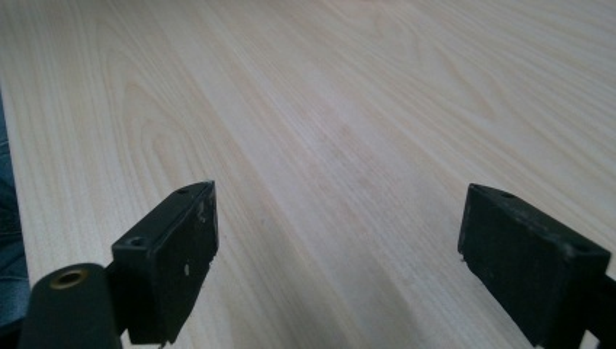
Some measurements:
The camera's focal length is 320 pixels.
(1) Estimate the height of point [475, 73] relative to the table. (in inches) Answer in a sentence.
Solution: Its height is 0.0 inches.
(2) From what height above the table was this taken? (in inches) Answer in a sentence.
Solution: It's 5.3 inches up.
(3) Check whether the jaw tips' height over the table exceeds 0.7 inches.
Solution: Yes.
